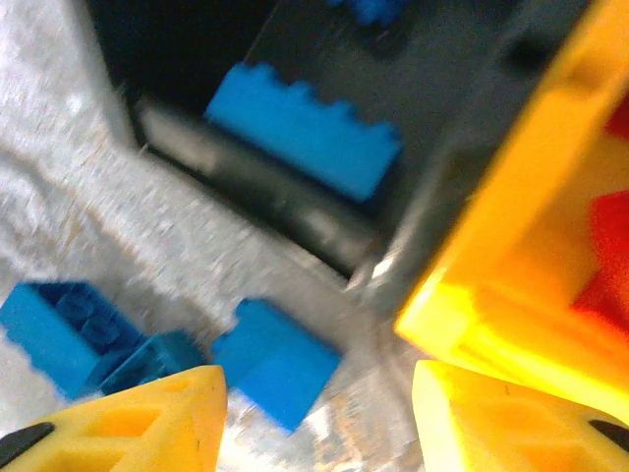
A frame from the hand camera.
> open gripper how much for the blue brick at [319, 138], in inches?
0.8 inches.
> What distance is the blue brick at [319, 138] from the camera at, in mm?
119 millimetres.
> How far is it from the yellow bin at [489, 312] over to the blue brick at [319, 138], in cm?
6.9 centimetres.
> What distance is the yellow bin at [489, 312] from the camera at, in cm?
8.9 centimetres.
